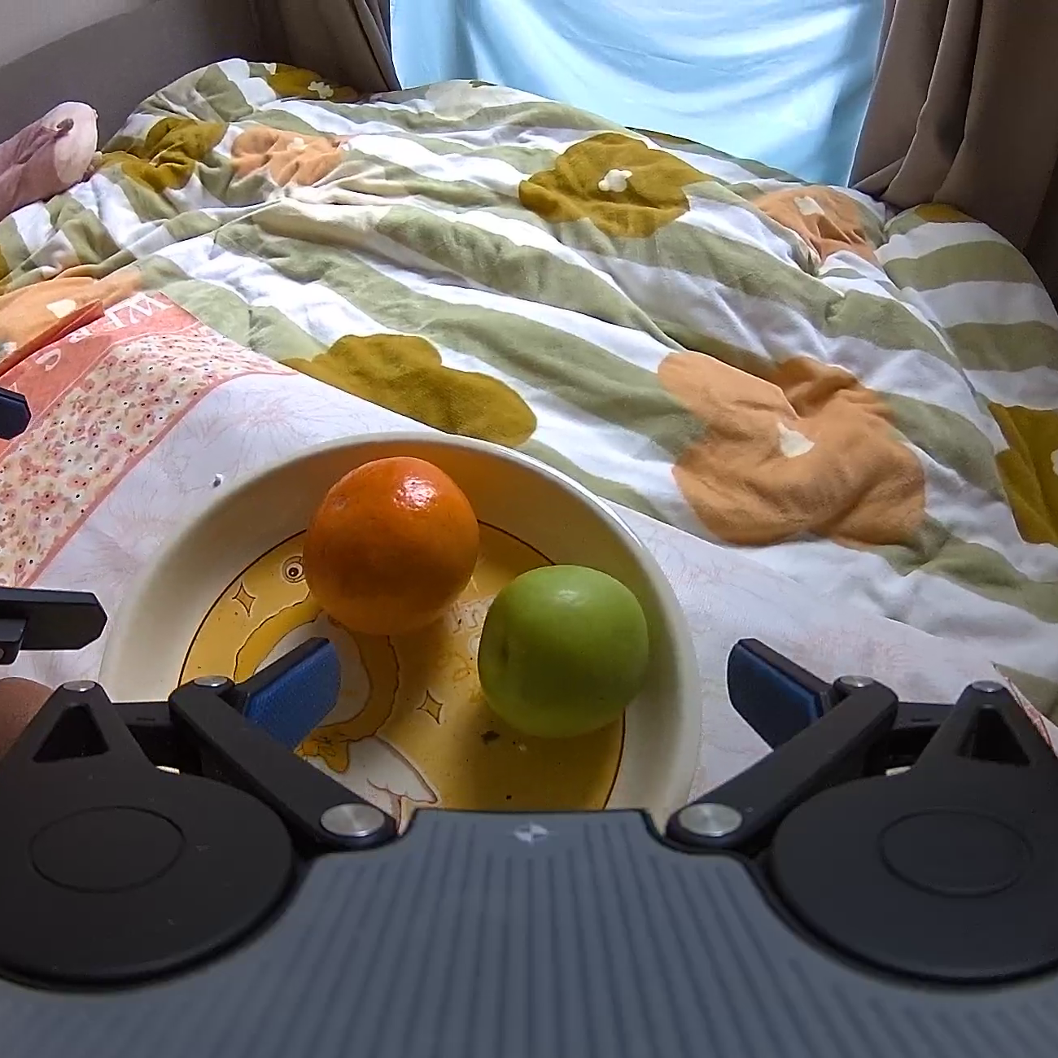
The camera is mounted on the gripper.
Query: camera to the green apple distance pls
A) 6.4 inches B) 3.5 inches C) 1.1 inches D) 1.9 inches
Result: A
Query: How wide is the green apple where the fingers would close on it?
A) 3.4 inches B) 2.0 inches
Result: B
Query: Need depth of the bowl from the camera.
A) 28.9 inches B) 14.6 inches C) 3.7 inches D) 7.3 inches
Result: D
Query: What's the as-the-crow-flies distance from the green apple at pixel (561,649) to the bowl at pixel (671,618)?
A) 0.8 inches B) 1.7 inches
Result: B
